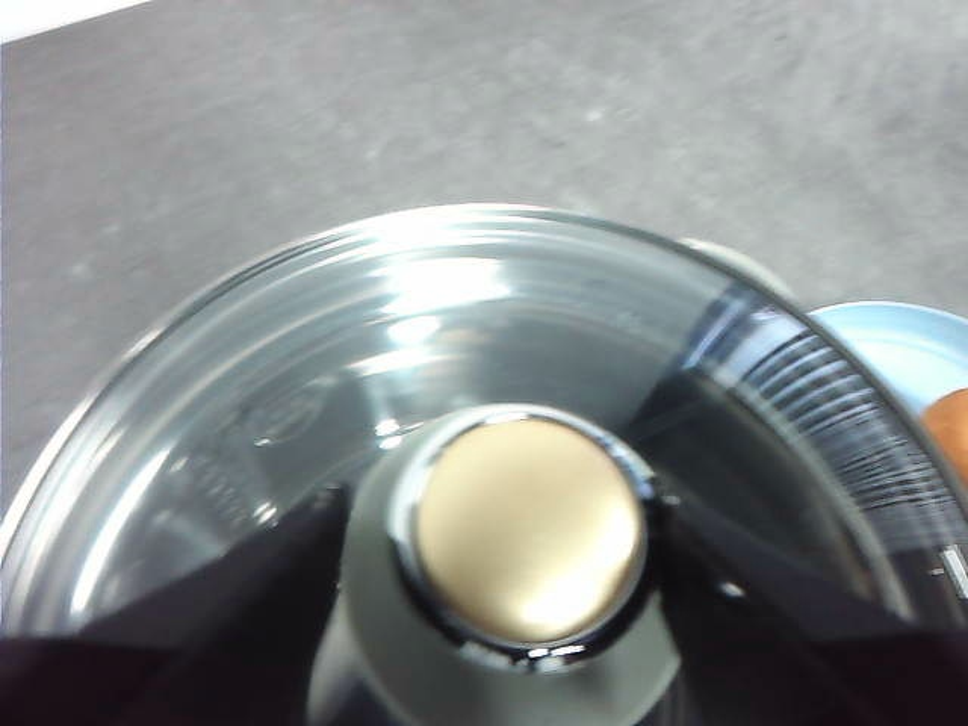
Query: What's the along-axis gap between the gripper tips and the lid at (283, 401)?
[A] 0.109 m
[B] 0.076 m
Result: B
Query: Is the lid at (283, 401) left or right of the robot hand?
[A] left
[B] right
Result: A
